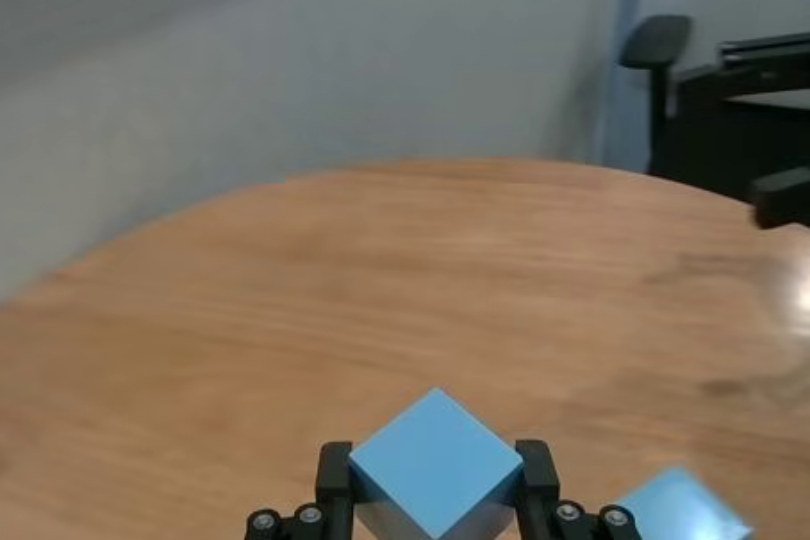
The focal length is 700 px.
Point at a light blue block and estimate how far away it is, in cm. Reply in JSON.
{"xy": [438, 474], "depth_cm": 15.3}
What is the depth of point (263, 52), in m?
0.578
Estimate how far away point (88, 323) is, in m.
0.419
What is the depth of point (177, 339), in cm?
39.8
